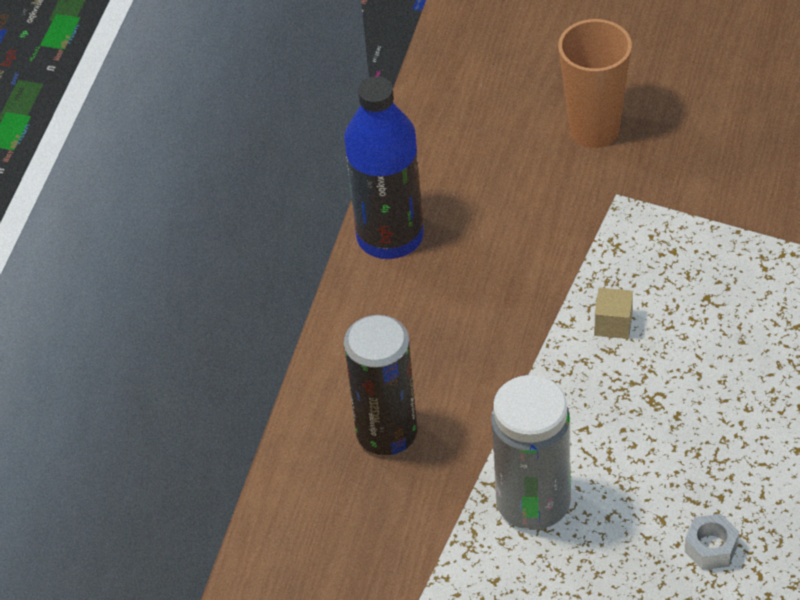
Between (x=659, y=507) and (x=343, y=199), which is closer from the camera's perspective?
(x=659, y=507)

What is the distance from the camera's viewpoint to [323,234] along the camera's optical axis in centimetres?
295.6

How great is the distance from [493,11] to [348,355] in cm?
55.3

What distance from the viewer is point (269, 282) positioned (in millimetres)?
2750

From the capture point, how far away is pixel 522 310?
2.100m

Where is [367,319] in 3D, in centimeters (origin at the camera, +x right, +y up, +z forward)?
(-2.7, -1.6, 193.3)

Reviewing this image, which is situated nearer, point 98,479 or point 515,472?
point 515,472

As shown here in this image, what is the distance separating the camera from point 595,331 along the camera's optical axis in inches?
81.42

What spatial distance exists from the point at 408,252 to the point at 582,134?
20.5 centimetres

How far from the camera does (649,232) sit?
2144mm

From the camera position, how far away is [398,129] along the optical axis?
2.039 metres

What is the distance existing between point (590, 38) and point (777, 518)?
500 mm

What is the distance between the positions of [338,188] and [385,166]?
0.943 metres

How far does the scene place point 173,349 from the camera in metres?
2.437

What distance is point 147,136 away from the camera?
2244 mm

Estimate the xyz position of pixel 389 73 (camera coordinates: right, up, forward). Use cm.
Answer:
(-1.5, 31.7, 330.6)
